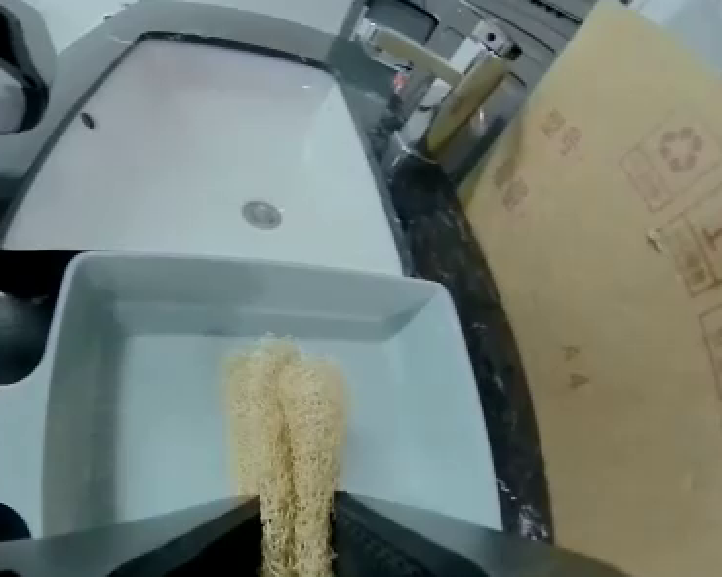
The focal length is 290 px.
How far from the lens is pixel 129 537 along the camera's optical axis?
41 millimetres

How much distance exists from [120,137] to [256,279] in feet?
1.012

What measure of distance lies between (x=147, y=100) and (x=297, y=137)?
9.59 inches

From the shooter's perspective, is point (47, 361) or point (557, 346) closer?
point (47, 361)

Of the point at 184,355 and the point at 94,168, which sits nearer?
the point at 184,355

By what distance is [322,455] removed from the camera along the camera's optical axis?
88mm

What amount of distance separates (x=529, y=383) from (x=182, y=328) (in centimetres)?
28.4

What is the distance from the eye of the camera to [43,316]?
0.098 m

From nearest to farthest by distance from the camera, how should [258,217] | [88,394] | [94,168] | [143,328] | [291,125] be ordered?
[88,394], [143,328], [94,168], [258,217], [291,125]

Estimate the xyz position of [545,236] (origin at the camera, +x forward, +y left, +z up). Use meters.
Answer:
(0.262, -0.169, 0.051)

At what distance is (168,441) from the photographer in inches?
3.91

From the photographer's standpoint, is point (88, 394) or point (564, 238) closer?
point (88, 394)

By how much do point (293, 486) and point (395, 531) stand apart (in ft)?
0.121

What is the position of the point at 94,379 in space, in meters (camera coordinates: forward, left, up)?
(0.094, 0.118, -0.036)

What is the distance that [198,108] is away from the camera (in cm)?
36.9

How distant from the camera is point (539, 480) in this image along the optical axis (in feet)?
0.678

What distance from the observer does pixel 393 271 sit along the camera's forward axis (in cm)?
26.4

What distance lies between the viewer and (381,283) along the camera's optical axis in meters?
0.169

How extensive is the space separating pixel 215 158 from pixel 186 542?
46.7 cm

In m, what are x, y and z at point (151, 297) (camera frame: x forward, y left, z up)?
(0.120, 0.099, -0.001)

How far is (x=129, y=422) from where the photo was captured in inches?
3.73

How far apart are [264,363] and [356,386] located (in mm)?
72

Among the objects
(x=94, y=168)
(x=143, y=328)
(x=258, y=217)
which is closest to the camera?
(x=143, y=328)
